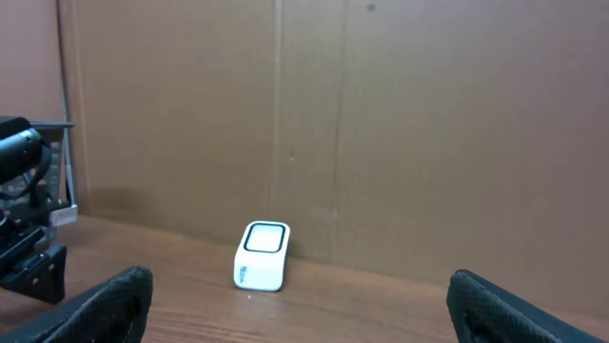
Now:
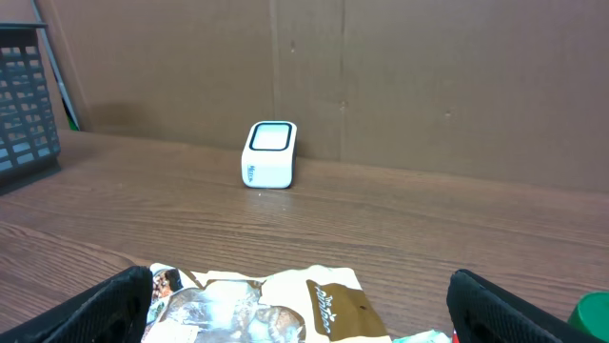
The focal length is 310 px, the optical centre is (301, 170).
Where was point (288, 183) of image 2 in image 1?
[278, 287]
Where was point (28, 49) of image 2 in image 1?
[53, 144]
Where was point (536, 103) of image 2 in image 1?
[509, 222]
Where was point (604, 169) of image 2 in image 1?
[581, 289]
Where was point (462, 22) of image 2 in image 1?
[439, 149]
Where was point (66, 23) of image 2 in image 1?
[88, 116]
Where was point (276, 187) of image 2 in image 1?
[266, 289]
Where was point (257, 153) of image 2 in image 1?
[250, 254]
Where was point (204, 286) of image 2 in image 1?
out of view
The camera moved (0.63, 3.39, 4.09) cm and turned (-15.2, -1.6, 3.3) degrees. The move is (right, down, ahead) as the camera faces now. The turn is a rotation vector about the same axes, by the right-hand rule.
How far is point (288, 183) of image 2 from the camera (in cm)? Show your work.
Same point in image 1: (278, 287)
Lens distortion: small
Corrected for the turn = (278, 287) rotated by (15.2, 1.6, -3.3) degrees = (292, 200)
Parallax in y = 200 - 183 = 17 px
Pixels from centre = 200 - 170 = 30 px
Depth = (focal length * move down - pixels from centre * move ahead) / parallax = (310 * 3.39 - 30 * 4.09) / 17 = (1050.9 - 122.7) / 17 = 928.2 / 17 = 54.6 cm
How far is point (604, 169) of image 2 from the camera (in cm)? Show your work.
Same point in image 1: (581, 289)
Lens distortion: small
Corrected for the turn = (581, 289) rotated by (15.2, 1.6, -3.3) degrees = (584, 188)
Parallax in x = 584 - 604 = -20 px
Pixels from centre = 584 - 301 = 283 px
Depth = (focal length * move right - pixels from centre * move ahead) / parallax = (310 * 0.63 - 283 * 4.09) / (-20) = (195.3 - 1157.47) / (-20) = -962.17 / (-20) = 48.1 cm
